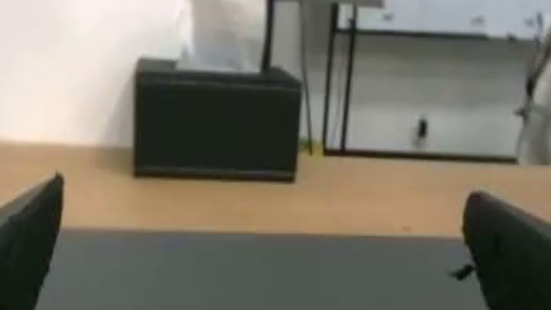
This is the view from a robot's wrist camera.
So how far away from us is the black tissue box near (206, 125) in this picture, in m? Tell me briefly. Looking through the camera, the black tissue box near (206, 125) is about 0.639 m away.
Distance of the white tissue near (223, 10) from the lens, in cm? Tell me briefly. Measured from the camera, the white tissue near (223, 10) is 62.5 cm away.
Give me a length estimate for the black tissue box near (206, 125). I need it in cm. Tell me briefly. The object referred to as the black tissue box near (206, 125) is roughly 20.1 cm long.
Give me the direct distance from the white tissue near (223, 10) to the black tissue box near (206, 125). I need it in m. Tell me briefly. The white tissue near (223, 10) and the black tissue box near (206, 125) are 0.105 m apart.
